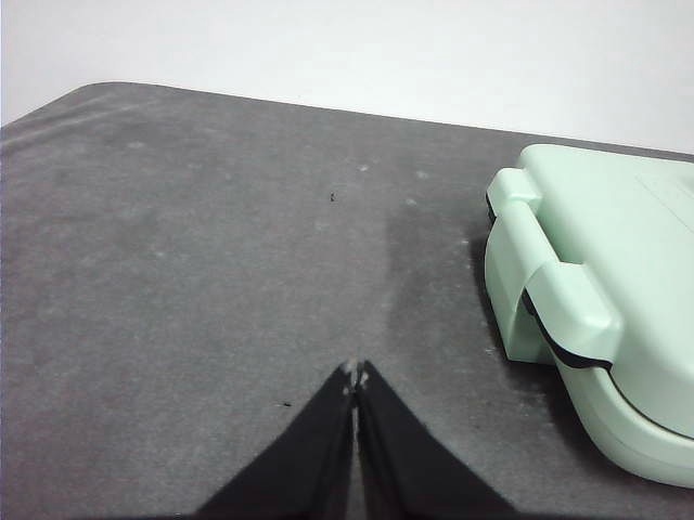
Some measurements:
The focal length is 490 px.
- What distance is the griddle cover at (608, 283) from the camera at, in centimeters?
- about 23.4 centimeters
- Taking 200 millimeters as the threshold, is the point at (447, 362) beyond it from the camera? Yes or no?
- yes
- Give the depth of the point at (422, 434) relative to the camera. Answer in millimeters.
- about 85 millimeters
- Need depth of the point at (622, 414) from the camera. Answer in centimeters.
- about 21.5 centimeters
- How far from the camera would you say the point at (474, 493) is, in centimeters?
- about 7.0 centimeters
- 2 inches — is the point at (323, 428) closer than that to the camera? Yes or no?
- no
